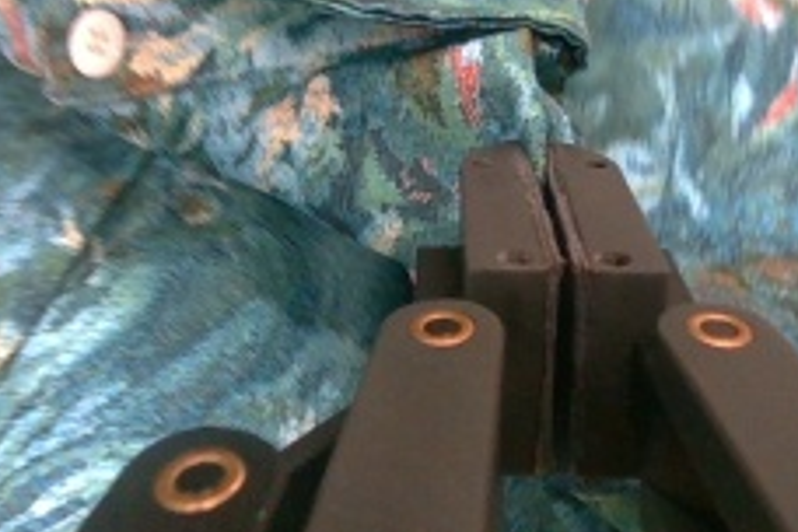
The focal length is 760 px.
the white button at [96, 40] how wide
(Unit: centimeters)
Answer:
1.2 centimeters.
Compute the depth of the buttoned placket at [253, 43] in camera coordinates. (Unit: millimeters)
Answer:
152 millimeters.
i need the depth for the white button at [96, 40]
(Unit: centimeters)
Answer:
15.9 centimeters.
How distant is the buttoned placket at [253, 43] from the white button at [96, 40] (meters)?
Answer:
0.036 meters.
